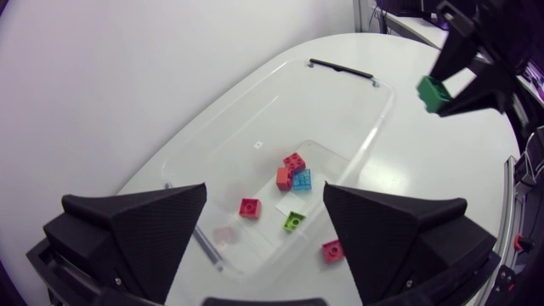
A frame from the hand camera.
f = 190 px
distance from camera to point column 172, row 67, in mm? Point column 172, row 67 lies at roughly 474 mm from the camera.
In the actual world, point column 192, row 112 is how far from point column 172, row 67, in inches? The actual distance between point column 192, row 112 and point column 172, row 67 is close to 6.5 in.
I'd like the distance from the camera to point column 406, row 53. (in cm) The camera sees point column 406, row 53 at a depth of 53.6 cm.
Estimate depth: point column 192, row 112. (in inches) The camera sees point column 192, row 112 at a depth of 23.1 in.
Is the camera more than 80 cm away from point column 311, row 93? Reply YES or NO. NO
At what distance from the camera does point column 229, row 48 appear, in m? Point column 229, row 48 has a depth from the camera of 0.580 m.
